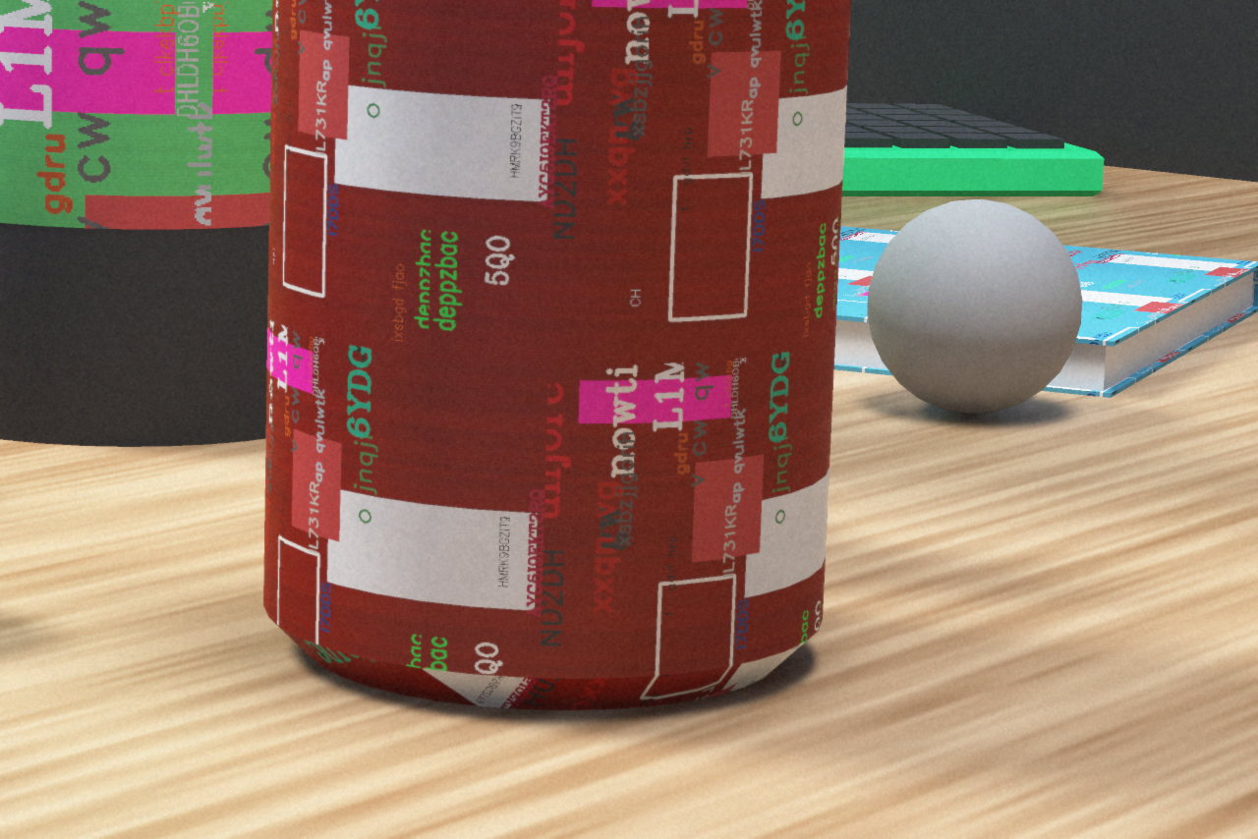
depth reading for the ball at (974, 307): 26.2 inches
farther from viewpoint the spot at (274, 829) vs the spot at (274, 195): the spot at (274, 195)
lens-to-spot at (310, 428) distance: 18.2 inches
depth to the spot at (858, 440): 25.9 inches
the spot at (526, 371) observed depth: 17.5 inches
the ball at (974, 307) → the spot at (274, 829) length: 11.5 inches
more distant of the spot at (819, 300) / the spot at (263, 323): the spot at (263, 323)
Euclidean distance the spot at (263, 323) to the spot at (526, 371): 7.7 inches
